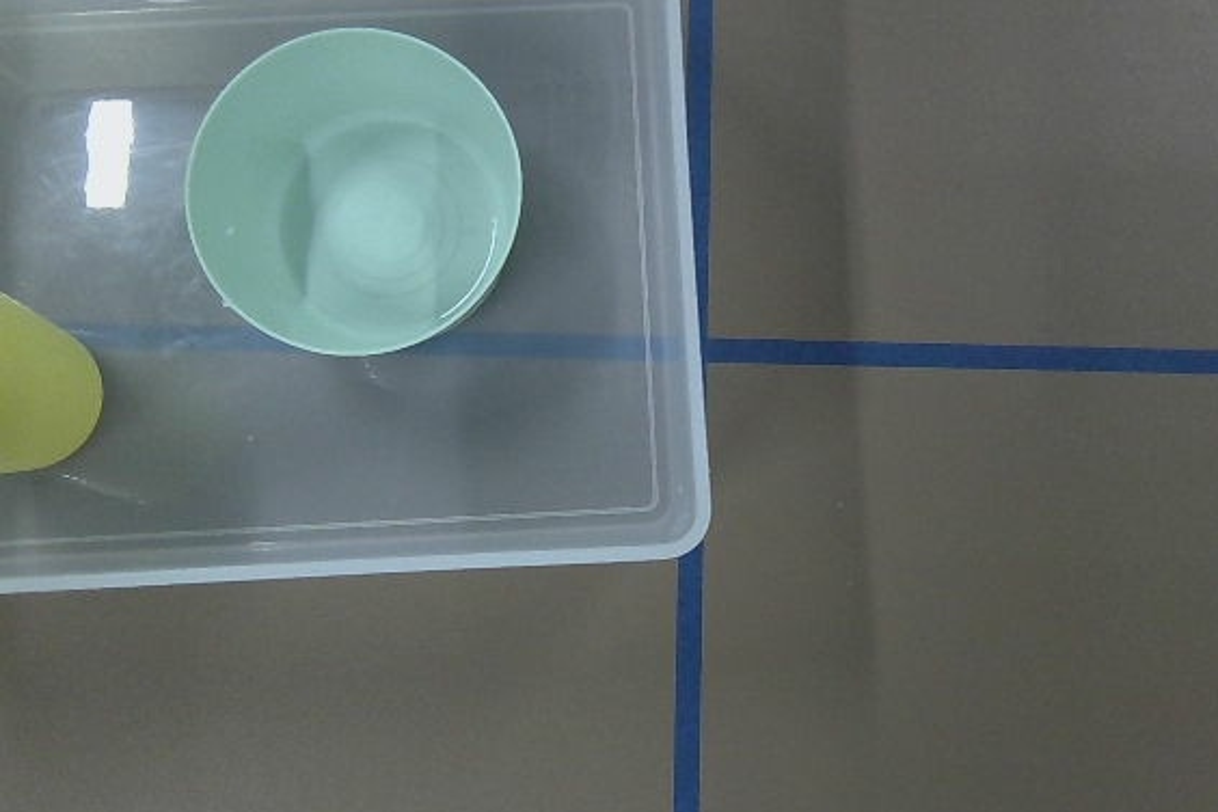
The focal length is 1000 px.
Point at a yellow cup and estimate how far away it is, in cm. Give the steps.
Position in the image: (50, 376)
Endpoints: (51, 322), (51, 463)
Apparent size = 463 - 322 = 141 px
Actual size ≈ 5.2 cm
Depth = focal length * actual size / apparent size = 1000 * 5.2 / 141 = 36.9 cm
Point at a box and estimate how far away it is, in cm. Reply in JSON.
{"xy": [534, 437], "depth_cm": 39.8}
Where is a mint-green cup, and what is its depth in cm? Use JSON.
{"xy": [357, 176], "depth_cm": 40.4}
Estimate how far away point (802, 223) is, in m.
0.409
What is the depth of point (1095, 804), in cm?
39.4
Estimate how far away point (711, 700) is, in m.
0.392
